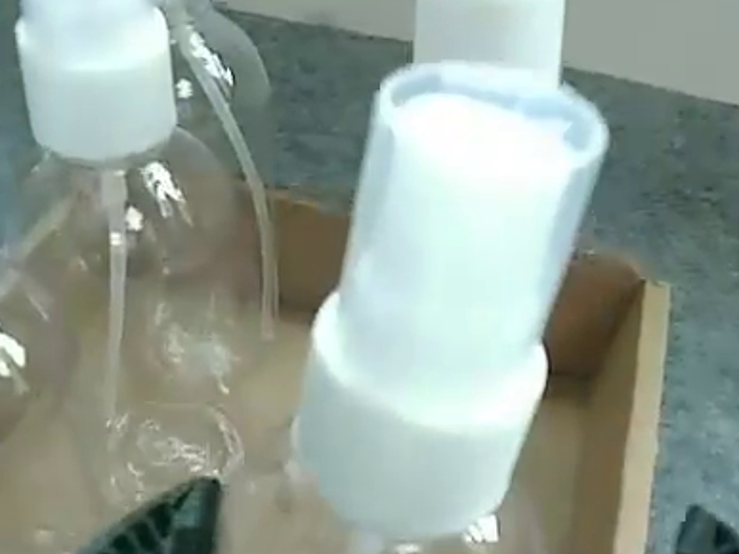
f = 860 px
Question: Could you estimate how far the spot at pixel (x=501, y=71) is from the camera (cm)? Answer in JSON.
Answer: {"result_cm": 13.5}

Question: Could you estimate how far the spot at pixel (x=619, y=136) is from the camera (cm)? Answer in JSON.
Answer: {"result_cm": 32.4}

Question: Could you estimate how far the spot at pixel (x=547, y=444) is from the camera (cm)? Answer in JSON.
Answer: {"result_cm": 21.7}

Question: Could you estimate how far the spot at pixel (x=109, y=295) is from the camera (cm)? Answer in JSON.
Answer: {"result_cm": 15.7}

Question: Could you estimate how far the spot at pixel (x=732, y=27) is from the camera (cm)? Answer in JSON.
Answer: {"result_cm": 32.8}

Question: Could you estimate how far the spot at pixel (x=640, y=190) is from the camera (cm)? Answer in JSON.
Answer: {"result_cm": 30.2}

